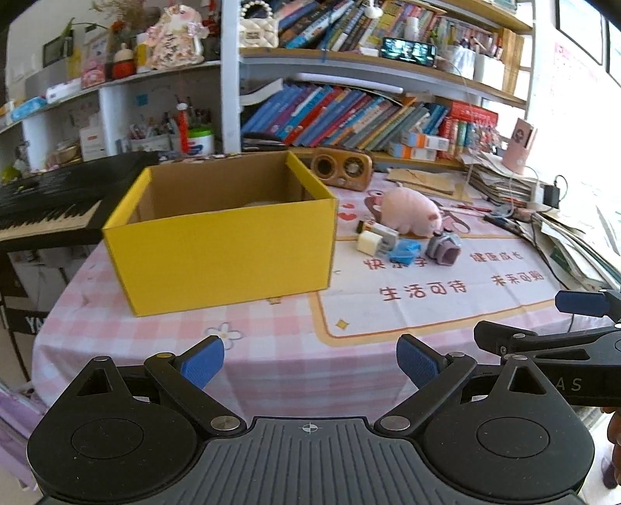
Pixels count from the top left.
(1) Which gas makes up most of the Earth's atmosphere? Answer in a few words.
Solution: Nitrogen
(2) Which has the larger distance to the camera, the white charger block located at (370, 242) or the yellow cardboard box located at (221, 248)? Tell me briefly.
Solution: The white charger block, by depth.
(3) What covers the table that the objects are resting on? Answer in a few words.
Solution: A pink and white checked tablecloth
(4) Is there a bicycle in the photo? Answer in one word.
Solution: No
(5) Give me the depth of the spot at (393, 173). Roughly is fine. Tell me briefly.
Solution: Close to 75 centimeters.
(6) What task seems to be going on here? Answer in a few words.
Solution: Probably putting small toys into a box
